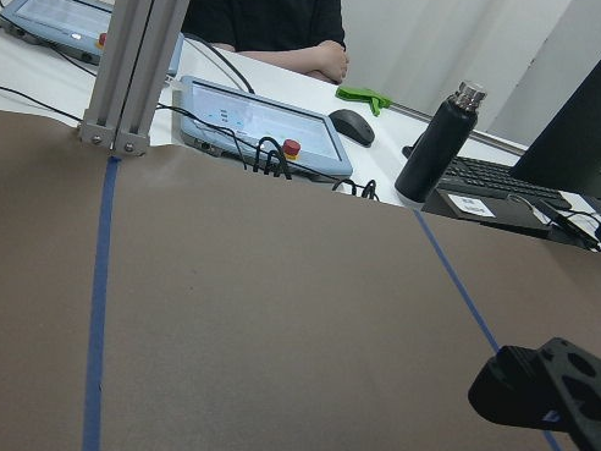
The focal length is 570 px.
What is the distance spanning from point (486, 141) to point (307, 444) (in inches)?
50.13

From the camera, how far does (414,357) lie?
0.528m

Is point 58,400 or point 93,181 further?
point 93,181

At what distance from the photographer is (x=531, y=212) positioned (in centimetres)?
105.8

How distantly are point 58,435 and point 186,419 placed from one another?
8.0 cm

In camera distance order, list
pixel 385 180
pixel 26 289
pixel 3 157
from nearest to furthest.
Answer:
pixel 26 289
pixel 3 157
pixel 385 180

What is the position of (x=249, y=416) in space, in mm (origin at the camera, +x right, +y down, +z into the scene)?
(-36, 135, 405)

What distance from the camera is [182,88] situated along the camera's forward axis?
97.0 cm

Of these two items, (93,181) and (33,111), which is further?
(33,111)

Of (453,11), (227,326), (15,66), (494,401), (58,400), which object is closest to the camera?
(494,401)

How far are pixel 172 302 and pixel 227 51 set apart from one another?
0.953 meters

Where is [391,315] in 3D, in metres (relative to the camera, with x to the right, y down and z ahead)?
(0.090, 0.089, 0.564)

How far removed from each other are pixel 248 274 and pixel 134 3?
26.5 cm

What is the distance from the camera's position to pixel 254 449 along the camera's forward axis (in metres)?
0.386

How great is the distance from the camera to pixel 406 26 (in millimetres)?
2605

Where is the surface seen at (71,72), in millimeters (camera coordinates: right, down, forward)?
(-374, -249, 919)

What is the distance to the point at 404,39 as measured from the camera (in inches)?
104.08

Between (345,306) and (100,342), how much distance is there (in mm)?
233

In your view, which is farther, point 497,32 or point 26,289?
point 497,32

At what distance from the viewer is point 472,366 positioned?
21.75 inches

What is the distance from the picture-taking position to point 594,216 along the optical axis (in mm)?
1328

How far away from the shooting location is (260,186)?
658 millimetres

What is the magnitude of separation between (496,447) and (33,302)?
38.5cm
